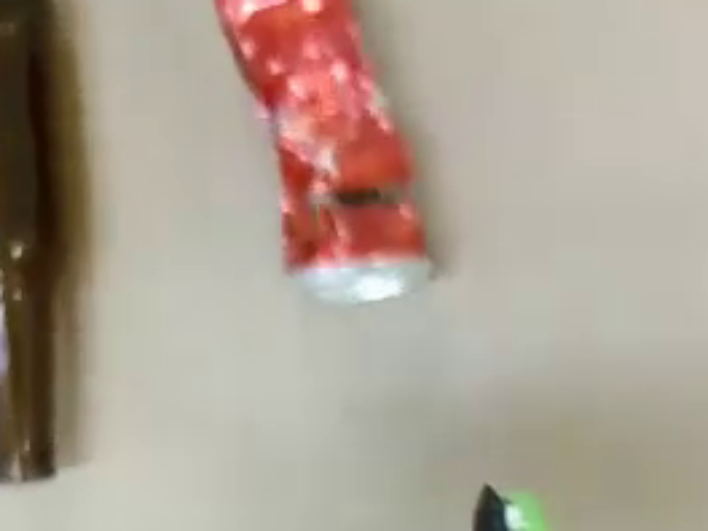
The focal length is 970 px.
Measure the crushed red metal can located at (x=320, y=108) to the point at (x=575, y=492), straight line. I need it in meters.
I'd say 0.164 m.

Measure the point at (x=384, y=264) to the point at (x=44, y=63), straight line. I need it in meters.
I'd say 0.160 m.

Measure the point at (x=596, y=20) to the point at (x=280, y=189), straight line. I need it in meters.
I'd say 0.137 m.

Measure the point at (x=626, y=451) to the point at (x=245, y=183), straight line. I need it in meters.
I'd say 0.174 m.

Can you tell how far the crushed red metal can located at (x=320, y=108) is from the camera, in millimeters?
It's 324 mm away.

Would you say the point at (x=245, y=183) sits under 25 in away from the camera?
Yes.

